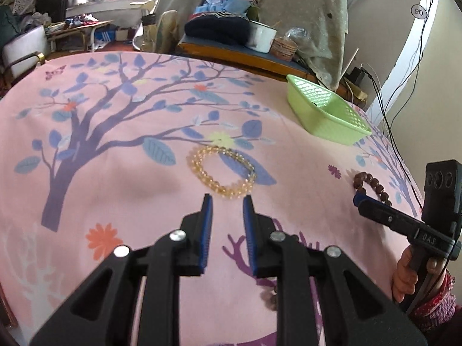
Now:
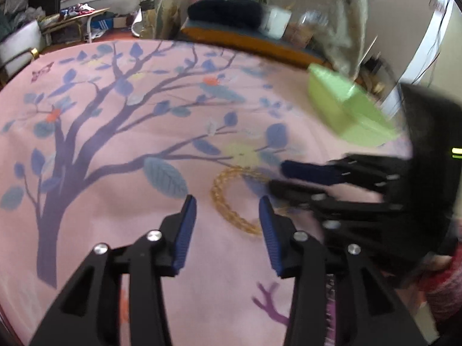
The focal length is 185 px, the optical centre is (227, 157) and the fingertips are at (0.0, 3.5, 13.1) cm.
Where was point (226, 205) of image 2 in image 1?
[204, 172]
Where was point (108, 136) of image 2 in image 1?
[116, 122]
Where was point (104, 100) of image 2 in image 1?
[113, 97]
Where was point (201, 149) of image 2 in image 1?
[188, 134]
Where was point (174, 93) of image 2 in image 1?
[170, 95]
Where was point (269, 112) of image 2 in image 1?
[247, 111]
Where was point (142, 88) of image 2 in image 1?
[145, 90]
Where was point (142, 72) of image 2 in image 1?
[144, 79]
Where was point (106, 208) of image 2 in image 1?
[111, 169]
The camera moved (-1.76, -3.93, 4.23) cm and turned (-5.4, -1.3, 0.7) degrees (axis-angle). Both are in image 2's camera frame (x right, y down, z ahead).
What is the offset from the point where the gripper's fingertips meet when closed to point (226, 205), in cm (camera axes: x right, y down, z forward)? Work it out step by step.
In image 1: (204, 172)
Lens distortion: small
Corrected for the turn = (204, 172) rotated by (5.4, 1.3, -0.7) degrees = (208, 155)
Disparity in y = 155 - 205 = -50 px
Pixels from centre = 155 - 157 = -2 px
Depth = (focal length * move down - pixels from centre * move ahead) / disparity = (185 * (-3.93) - (-2) * 4.23) / (-50) = (-727.05 - (-8.46)) / (-50) = -718.59 / (-50) = 14.4 cm
Right of the camera = (x - centre x) * depth / focal length = (226 - 227) * 14.4 / 185 = -0.1 cm
Down from the camera = (y - centre y) * depth / focal length = (205 - 157) * 14.4 / 185 = 3.7 cm
From the fingertips = (right, down, depth) - fingertips = (-0.1, 3.7, 14.4) - (0.0, 3.5, 13.1) = (-0.1, 0.2, 1.3) cm
Between the fingers? maybe
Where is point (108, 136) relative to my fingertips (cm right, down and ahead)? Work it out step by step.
In image 1: (116, 122)
Lens distortion: too large to triangulate
Depth: about 15.0 cm
Right of the camera: about -11.3 cm
Down from the camera: about -2.0 cm
From the fingertips = (right, down, depth) - fingertips = (-11.3, -2.0, 15.0) - (0.0, 3.5, 13.1) = (-11.3, -5.5, 1.9) cm
Between the fingers? no
